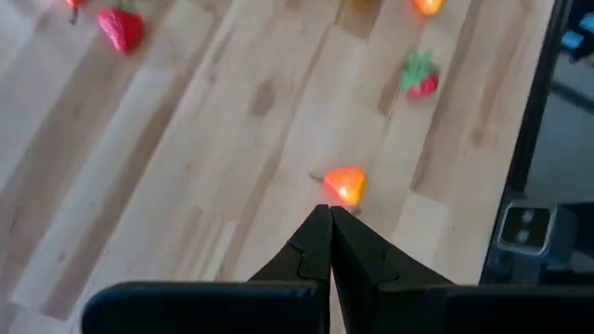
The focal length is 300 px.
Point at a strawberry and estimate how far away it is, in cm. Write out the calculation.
Pixel: (121, 19)
Edge pixels: (108, 37), (139, 15)
Apparent span = sqrt((139 - 108)^2 + (37 - 15)^2) = 38 px
True span ≈ 3.1 cm
Depth = focal length * true span / apparent span = 300 * 3.1 / 38 = 24.5 cm
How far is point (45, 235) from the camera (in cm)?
22.6
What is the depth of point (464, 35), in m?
0.314
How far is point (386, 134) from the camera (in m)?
0.284
